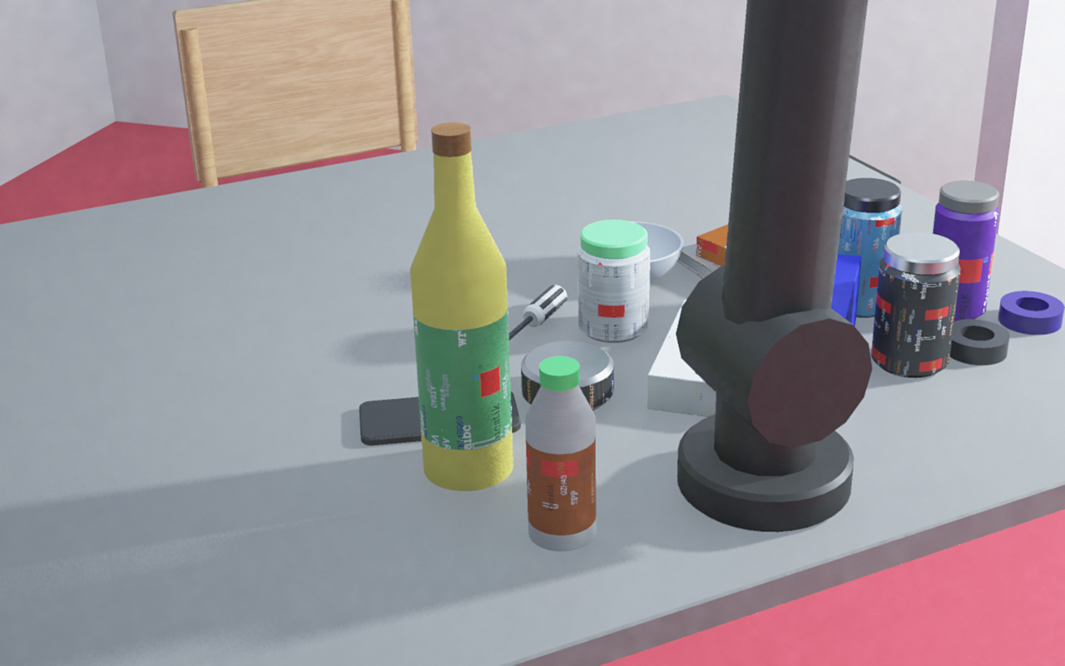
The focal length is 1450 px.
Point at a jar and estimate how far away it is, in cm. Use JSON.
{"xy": [973, 236], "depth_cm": 140.3}
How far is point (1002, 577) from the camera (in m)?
2.400
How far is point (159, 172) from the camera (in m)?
4.163
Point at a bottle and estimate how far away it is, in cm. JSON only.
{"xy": [461, 330], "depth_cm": 113.3}
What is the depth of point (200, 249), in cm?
165.6
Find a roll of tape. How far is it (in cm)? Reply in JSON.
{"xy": [978, 342], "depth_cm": 137.2}
